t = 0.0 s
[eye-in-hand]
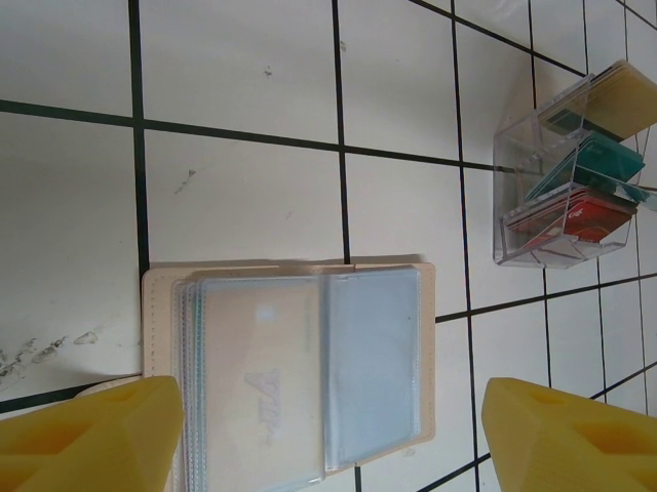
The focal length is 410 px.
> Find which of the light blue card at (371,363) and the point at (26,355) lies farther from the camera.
The light blue card at (371,363)
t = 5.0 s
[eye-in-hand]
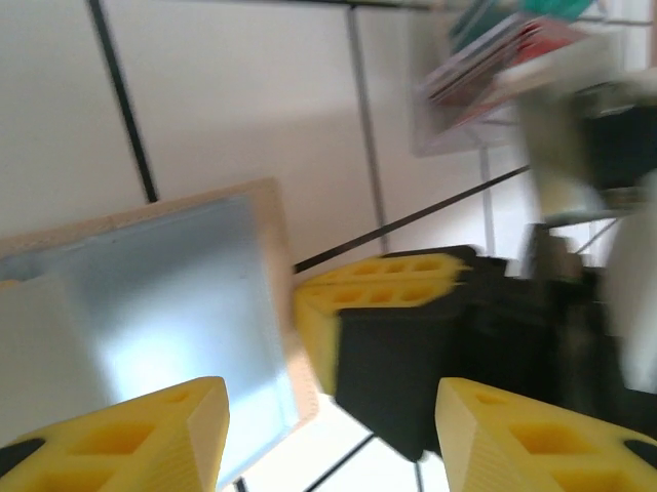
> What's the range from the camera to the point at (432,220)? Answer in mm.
221 millimetres
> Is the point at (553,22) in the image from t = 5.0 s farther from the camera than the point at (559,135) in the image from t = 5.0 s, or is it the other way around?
The point at (553,22) in the image from t = 5.0 s
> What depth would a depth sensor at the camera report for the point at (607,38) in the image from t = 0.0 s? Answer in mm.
412 millimetres
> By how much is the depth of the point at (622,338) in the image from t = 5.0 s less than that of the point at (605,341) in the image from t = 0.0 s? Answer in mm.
282 millimetres
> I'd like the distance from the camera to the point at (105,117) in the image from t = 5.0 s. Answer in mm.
114 millimetres
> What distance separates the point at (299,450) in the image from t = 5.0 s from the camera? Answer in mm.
173 millimetres
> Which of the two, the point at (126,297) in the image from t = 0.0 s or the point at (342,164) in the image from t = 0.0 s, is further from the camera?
The point at (342,164) in the image from t = 0.0 s
